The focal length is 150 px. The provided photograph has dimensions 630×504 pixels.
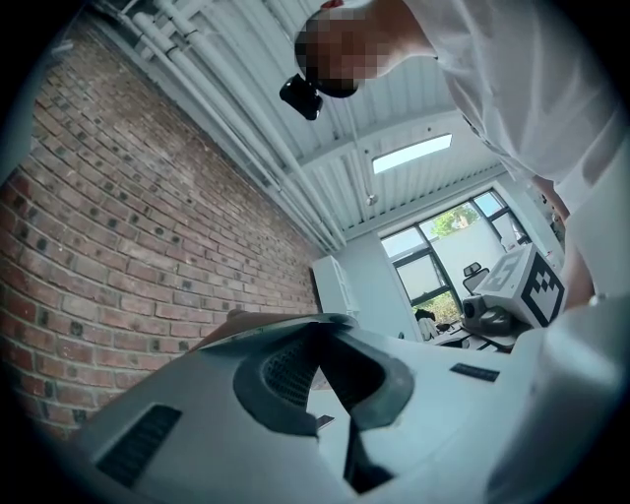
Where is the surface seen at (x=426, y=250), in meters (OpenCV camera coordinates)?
(2.343, 0.020, 2.798)

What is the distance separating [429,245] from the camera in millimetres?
2777

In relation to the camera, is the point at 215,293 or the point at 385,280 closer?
the point at 215,293

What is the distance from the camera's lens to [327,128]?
4.722 feet

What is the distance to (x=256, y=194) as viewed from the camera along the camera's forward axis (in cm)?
135.0

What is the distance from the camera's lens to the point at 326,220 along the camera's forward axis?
92.80 inches

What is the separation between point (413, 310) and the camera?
8.204 ft

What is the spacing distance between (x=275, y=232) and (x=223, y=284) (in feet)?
2.71

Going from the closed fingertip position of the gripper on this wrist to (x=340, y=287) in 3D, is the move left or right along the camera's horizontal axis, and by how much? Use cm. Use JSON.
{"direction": "right", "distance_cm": 24.3}

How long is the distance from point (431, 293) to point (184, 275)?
3525 millimetres

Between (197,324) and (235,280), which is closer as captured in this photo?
(197,324)

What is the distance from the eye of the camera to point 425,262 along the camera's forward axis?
2.77 meters

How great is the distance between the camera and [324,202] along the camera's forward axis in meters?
2.48

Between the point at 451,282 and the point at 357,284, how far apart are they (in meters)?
1.90

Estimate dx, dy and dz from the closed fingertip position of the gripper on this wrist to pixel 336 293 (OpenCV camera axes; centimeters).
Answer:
(19.8, 43.7, 149.9)

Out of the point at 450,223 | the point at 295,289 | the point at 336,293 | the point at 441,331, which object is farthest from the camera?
the point at 450,223

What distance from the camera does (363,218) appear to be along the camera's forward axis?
312.1 cm

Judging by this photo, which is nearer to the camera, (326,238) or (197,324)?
(197,324)

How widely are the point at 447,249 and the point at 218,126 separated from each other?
4.13 metres

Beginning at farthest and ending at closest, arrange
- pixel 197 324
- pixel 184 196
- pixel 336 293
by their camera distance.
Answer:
pixel 336 293 > pixel 184 196 > pixel 197 324

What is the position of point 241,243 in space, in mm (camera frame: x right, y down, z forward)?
(-492, -39, 908)

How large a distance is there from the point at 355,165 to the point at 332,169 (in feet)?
1.18

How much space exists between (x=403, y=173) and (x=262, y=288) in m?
2.77

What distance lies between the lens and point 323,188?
2222 millimetres

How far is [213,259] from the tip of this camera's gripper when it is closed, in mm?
760

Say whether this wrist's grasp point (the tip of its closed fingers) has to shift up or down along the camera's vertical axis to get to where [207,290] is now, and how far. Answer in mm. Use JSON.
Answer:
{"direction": "down", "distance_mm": 130}

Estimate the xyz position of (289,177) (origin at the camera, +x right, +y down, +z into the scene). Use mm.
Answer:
(-324, -845, 1639)
